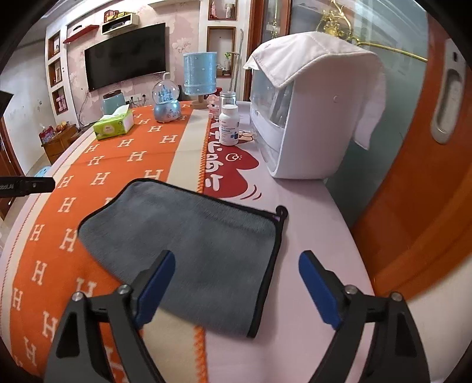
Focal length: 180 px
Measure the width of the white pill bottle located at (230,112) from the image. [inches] 1.9 inches.
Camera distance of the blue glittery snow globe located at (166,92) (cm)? 51.0 centimetres.
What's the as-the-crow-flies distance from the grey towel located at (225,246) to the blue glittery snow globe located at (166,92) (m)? 0.568 metres.
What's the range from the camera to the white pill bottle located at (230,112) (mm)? 395 millimetres.
